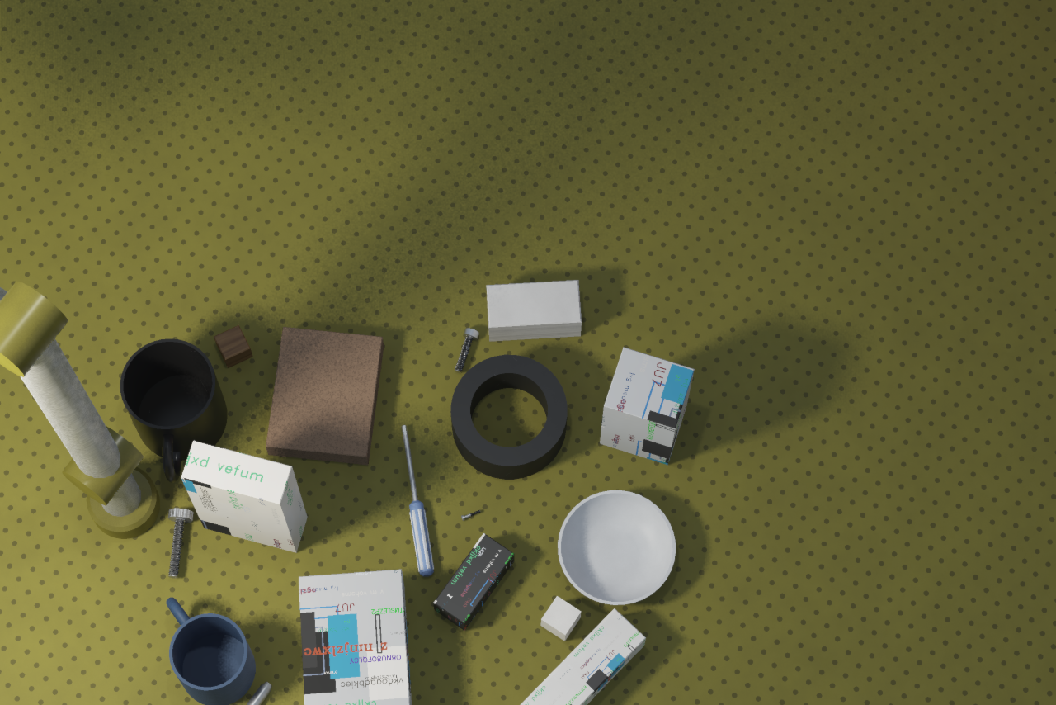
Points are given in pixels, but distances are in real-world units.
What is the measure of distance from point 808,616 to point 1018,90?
1.995 feet

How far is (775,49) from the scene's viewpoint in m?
2.640

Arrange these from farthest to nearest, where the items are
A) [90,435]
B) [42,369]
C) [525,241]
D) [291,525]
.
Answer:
[525,241], [291,525], [90,435], [42,369]

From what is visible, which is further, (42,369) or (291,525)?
(291,525)

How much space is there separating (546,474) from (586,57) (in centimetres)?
45.5

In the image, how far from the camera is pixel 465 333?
252.3 cm

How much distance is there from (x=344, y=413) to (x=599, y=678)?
363 millimetres

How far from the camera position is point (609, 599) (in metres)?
2.429

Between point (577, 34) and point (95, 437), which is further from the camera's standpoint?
point (577, 34)

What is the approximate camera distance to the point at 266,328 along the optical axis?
8.325 feet

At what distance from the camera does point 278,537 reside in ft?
7.933

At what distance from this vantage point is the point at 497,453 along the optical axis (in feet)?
8.027

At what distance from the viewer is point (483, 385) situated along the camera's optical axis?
2.481 meters

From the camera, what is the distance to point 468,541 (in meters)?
2.468

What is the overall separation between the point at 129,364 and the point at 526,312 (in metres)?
0.393

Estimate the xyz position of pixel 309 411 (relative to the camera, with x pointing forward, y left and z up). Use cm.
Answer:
(247.8, 21.5, -5.8)

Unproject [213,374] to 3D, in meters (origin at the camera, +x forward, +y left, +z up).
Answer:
(2.410, 0.301, -0.021)
